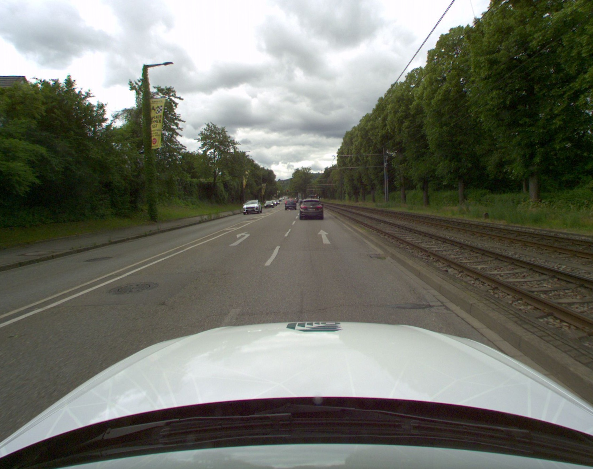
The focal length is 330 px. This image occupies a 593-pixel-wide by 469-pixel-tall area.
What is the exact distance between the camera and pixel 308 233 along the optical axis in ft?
48.3

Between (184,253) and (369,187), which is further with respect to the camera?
(369,187)

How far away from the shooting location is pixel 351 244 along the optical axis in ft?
36.1

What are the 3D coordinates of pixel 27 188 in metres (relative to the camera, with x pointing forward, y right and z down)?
(12.60, -10.00, -1.76)

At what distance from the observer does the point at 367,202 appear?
195ft

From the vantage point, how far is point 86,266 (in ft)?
28.9

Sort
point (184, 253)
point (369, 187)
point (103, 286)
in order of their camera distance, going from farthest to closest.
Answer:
point (369, 187), point (184, 253), point (103, 286)

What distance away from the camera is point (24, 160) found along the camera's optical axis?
41.4 feet

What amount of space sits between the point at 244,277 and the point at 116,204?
18891 mm

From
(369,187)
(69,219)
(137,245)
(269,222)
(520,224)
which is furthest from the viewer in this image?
(369,187)

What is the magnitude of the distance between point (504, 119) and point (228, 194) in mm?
44686

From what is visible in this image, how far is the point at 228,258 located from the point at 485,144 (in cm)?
2369

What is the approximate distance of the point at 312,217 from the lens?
24.0 m

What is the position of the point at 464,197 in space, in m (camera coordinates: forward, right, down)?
(26.40, 13.92, -2.98)

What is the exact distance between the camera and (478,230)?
13.2 metres

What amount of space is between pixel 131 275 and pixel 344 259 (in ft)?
16.0

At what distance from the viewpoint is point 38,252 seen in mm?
11078

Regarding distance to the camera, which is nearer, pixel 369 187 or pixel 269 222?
pixel 269 222

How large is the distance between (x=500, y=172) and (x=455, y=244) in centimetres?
1597

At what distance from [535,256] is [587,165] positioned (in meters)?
12.1

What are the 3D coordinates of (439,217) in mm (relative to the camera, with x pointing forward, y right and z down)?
(22778, 10121, -1227)

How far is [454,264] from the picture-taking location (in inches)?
297

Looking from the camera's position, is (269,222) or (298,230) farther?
(269,222)
